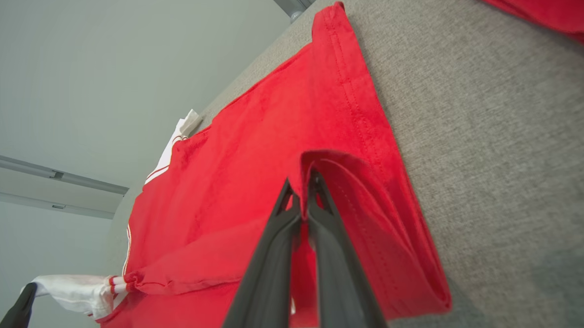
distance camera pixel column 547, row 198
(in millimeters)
85 millimeters
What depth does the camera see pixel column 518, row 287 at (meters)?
0.084 meters
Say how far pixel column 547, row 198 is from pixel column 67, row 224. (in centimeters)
112.8 centimeters
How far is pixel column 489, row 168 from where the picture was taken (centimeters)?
9.9 centimeters
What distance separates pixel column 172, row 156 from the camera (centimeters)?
31.6 centimeters
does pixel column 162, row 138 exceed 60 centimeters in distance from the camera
yes
